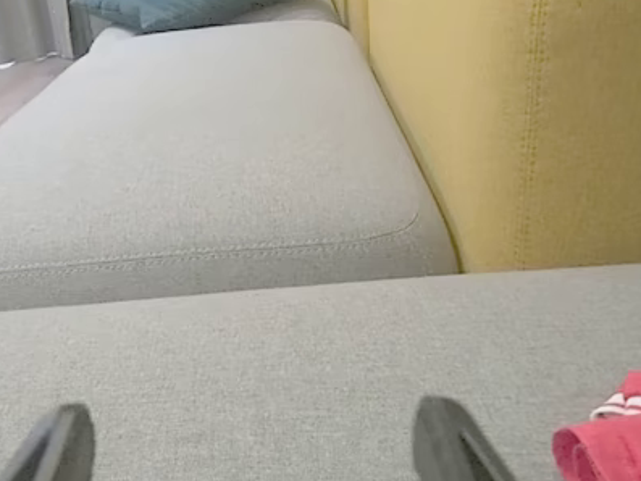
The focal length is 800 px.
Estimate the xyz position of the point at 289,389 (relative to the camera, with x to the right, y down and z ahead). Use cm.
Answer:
(-1.5, 7.2, 37.7)

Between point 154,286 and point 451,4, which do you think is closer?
point 154,286

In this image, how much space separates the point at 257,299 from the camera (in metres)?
0.50

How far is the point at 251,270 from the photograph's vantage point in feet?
2.21

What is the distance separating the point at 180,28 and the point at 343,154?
1.01m

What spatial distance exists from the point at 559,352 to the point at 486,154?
0.29 m

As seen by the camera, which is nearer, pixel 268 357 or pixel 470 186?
pixel 268 357

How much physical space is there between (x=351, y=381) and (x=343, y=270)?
0.30 metres

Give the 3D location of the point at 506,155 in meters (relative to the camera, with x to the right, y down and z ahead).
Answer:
(0.139, -0.062, 0.636)

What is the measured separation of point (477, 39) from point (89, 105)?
0.59m

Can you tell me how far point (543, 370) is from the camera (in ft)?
1.27

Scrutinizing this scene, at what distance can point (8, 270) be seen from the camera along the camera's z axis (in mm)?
675

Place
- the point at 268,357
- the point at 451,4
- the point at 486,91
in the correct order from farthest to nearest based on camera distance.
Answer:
the point at 451,4 → the point at 486,91 → the point at 268,357

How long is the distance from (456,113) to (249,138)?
0.23 m

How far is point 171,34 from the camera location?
1.62 m

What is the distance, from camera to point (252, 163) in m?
0.78

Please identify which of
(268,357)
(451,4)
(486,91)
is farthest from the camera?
(451,4)

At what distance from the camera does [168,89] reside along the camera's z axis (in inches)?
43.40

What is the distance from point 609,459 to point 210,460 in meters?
0.16

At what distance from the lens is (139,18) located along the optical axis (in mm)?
1701

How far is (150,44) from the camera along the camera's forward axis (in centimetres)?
153.4

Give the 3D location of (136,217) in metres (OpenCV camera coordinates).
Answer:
(-0.165, -0.021, 0.710)

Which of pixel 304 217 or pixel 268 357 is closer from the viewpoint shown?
pixel 268 357
